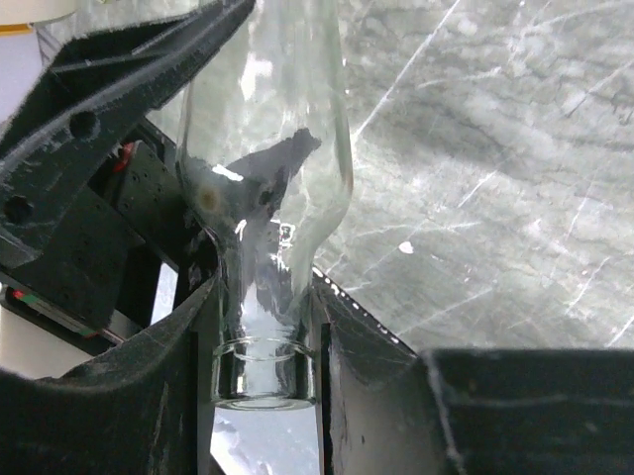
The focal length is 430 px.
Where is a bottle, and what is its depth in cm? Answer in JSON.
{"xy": [264, 175], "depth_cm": 12.8}
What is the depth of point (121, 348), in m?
0.085
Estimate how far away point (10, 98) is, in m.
0.714
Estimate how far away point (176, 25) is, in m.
0.161
